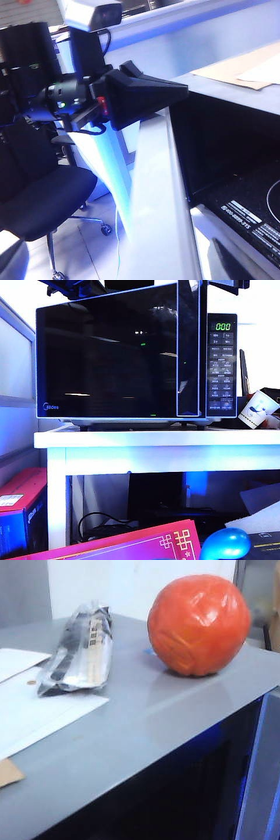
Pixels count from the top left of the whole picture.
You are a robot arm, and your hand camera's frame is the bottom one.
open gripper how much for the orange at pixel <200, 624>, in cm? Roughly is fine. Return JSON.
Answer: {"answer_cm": 7}
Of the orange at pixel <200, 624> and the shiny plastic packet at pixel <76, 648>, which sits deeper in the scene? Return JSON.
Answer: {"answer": "shiny plastic packet"}
